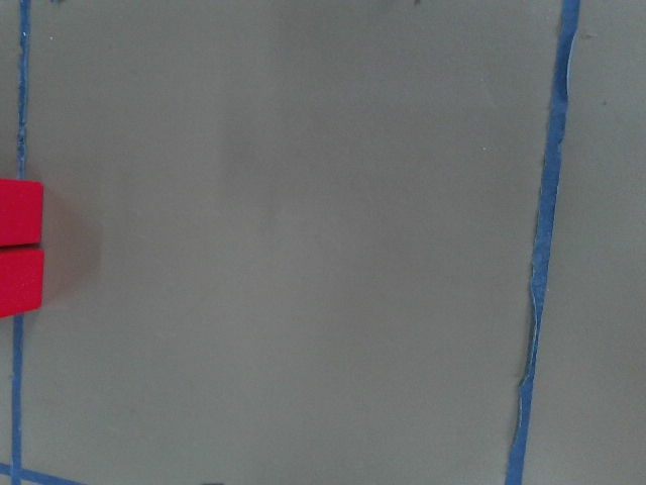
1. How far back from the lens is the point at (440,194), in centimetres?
30.5 centimetres
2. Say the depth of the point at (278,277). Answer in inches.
13.2 inches
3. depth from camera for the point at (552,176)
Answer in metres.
0.289 metres
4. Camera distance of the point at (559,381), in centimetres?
29.7 centimetres
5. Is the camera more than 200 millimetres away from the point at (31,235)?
yes
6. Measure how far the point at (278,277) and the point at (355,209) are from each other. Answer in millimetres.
74 millimetres
